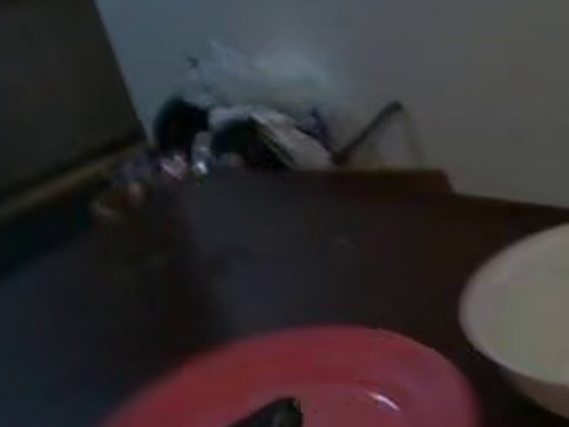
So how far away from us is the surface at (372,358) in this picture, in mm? ~476 mm.
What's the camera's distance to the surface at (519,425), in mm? ~397 mm.
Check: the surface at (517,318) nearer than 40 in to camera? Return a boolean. True
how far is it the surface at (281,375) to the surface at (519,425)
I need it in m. ~0.153 m.
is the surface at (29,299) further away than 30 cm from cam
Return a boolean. True
